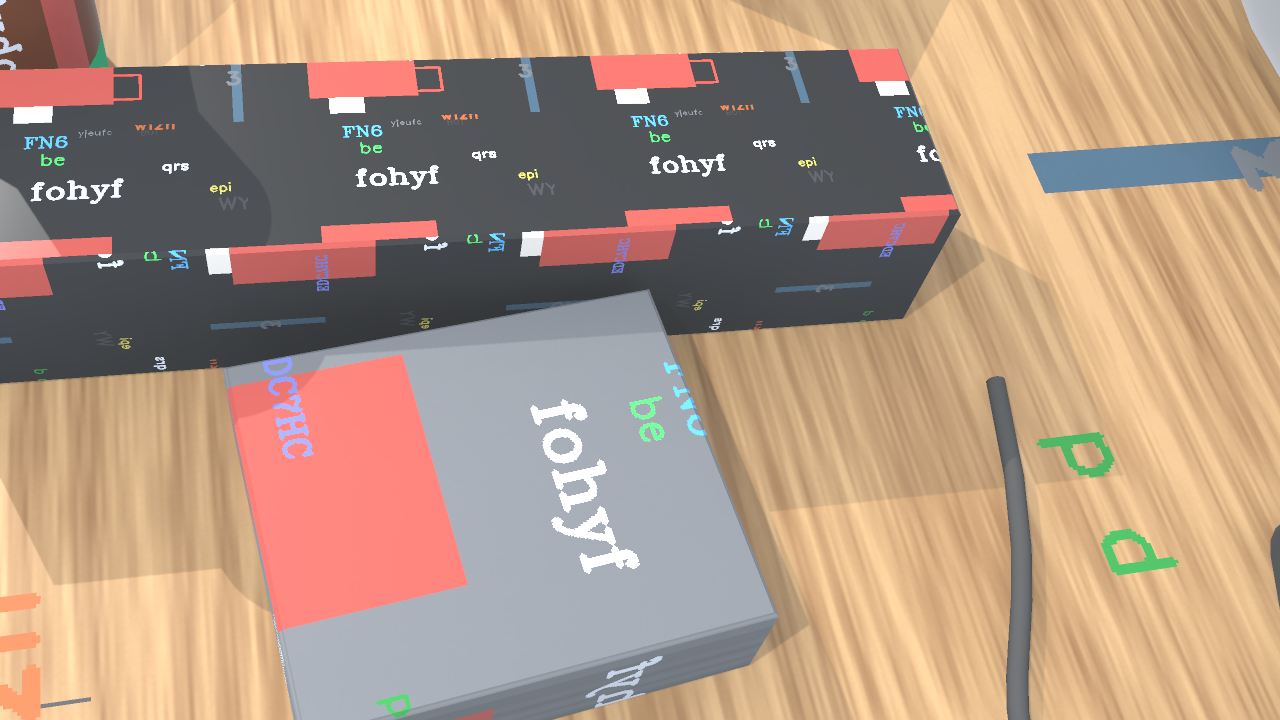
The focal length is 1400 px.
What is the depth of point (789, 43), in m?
0.35
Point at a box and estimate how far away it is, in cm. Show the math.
Position in the image: (493, 519)
Edge pixels: (262, 566), (724, 481)
Size in pixels = √((724 − 262)² + (566 − 481)²) = 470 px
Physical size ≈ 8.0 cm
Depth = focal length × physical size / size in pixels = 1400 × 8.0 / 470 = 23.8 cm
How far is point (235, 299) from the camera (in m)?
0.26
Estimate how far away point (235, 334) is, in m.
0.27
